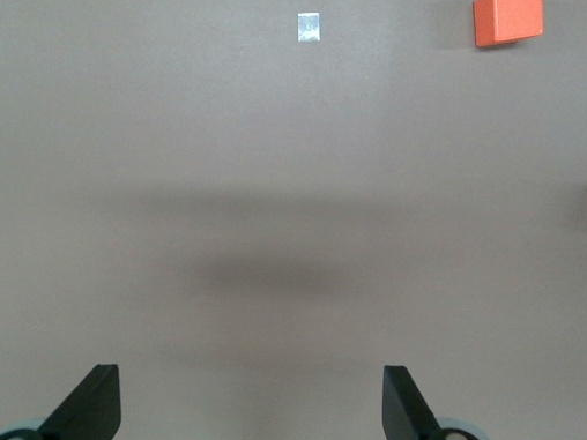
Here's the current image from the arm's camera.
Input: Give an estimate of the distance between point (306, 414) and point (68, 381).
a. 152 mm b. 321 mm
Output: b.
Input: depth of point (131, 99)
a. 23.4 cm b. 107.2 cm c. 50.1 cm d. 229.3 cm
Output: c.
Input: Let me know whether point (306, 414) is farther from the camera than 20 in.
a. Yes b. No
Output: a.
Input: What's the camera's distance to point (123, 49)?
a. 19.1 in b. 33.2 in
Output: a.
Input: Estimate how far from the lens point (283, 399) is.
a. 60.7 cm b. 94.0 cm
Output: a.
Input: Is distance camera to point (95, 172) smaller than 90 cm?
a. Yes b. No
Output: a.
